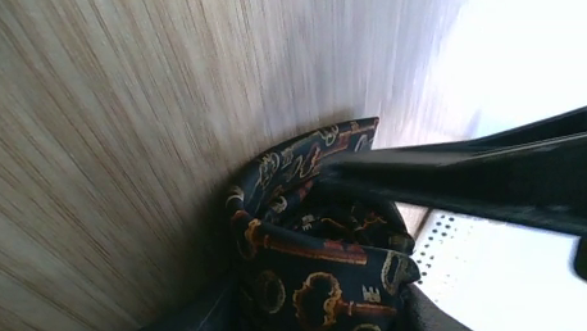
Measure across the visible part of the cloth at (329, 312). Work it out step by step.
Physical size ≈ 3.5 cm
Edge pixels: (240, 316), (400, 310)
Apparent size = √((400 − 240)² + (316 − 310)²) = 160 px
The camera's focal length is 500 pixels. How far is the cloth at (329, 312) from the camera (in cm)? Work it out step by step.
Depth = focal length × physical size ÷ apparent size = 500 × 3.5 ÷ 160 = 10.9 cm
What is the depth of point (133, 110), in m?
0.082
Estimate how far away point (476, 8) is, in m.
0.328
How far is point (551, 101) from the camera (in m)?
0.740
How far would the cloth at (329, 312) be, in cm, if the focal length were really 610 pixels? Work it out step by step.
Depth = focal length × physical size ÷ apparent size = 610 × 3.5 ÷ 160 = 13.3 cm
